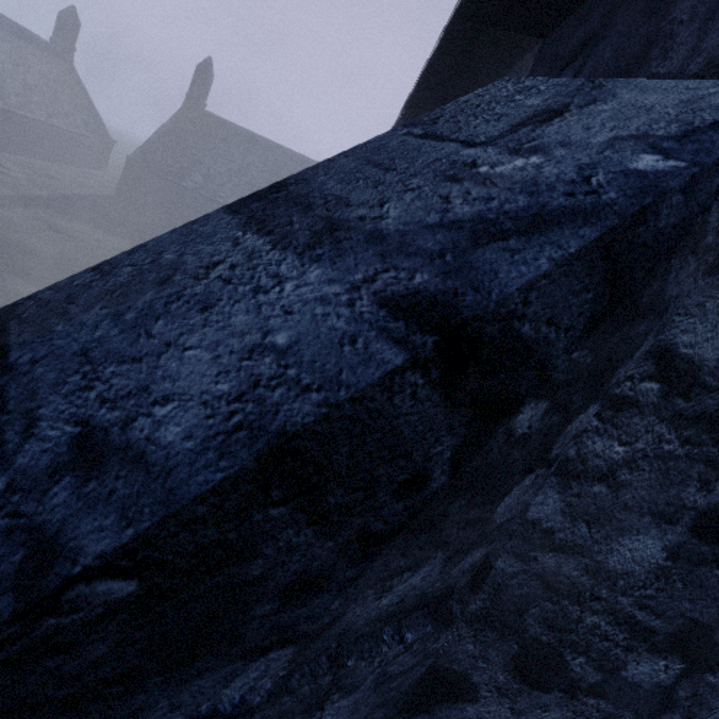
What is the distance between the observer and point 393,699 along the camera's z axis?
121 centimetres

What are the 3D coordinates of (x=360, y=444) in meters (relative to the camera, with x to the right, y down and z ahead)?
(0.00, 0.10, 0.56)

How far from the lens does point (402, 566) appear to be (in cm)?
89

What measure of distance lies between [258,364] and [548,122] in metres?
0.80

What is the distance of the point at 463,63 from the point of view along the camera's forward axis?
320cm

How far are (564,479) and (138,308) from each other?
38.5 inches

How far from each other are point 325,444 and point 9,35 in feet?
163

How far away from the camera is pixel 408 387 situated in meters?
0.55

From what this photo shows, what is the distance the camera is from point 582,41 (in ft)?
6.58

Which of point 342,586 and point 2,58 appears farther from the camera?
point 2,58

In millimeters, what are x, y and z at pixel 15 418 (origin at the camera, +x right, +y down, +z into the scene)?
(-444, 74, 574)

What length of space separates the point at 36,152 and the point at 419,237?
45.6m

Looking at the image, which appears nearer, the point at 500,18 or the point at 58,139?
the point at 500,18

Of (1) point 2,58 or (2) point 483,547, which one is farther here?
(1) point 2,58

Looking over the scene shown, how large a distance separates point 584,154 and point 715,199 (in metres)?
0.21

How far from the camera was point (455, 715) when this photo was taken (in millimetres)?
1321

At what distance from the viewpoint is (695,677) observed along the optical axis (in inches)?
51.7

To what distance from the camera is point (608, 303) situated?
2.49 feet

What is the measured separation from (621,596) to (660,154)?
1029 mm

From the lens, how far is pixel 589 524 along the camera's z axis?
116 centimetres

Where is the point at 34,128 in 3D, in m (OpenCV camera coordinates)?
(-25.17, -17.90, 32.72)

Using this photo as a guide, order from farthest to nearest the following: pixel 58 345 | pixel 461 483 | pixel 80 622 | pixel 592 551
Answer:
1. pixel 592 551
2. pixel 461 483
3. pixel 58 345
4. pixel 80 622

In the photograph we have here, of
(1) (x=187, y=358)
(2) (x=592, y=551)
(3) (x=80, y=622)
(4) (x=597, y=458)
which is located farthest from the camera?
(2) (x=592, y=551)
